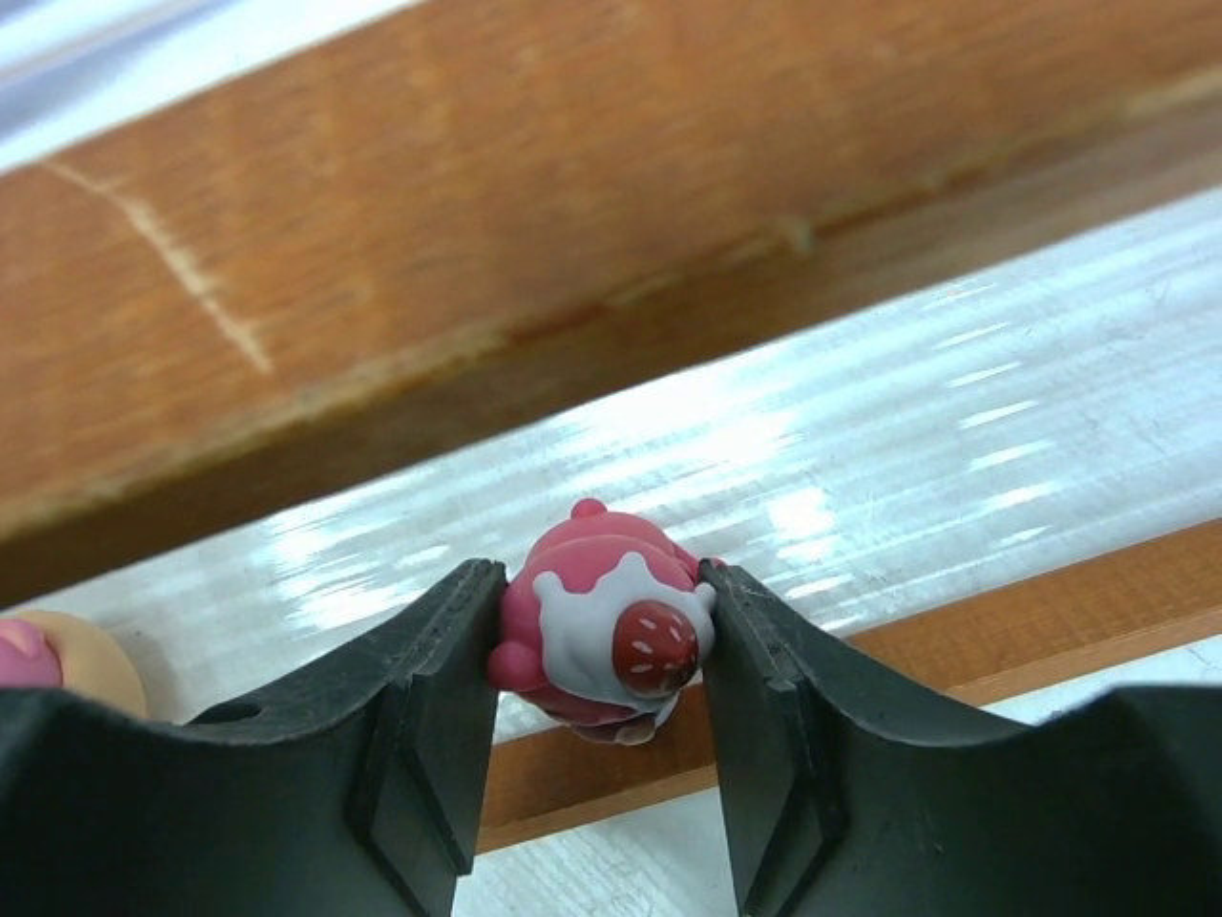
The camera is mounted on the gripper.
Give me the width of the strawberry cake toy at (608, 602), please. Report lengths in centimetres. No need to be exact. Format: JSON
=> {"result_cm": 3}
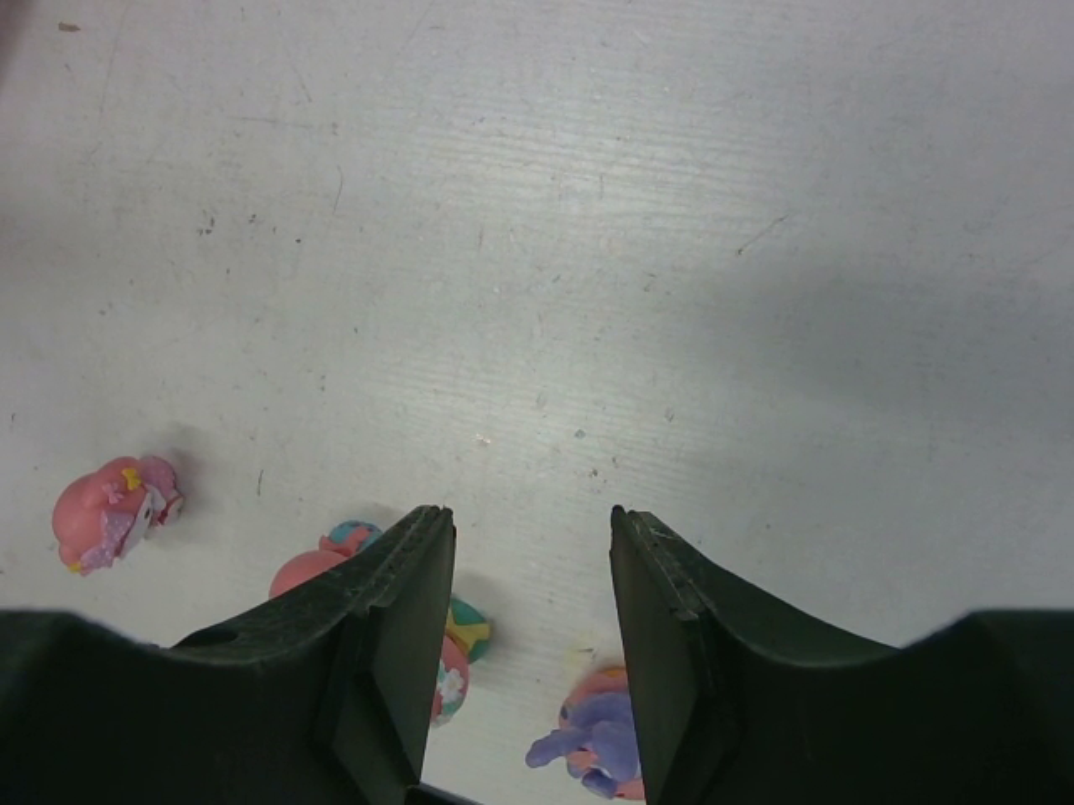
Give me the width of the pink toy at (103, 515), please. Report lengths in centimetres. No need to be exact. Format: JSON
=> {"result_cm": 4}
